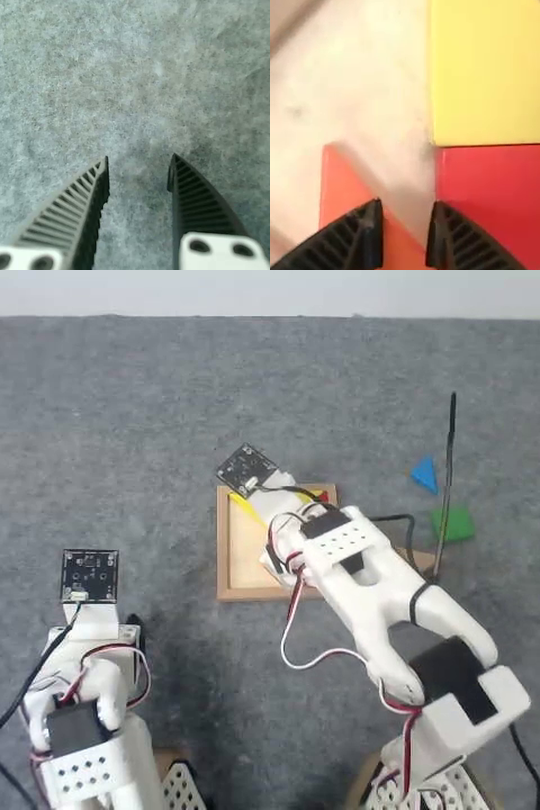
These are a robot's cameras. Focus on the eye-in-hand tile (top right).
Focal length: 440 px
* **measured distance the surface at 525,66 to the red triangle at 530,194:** 3.8 centimetres.
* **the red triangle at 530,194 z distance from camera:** 13.1 centimetres.
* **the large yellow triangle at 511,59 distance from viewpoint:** 12.7 centimetres.
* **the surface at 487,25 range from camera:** 12.5 centimetres.
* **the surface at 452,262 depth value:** 10.0 centimetres.
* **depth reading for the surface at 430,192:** 13.4 centimetres.
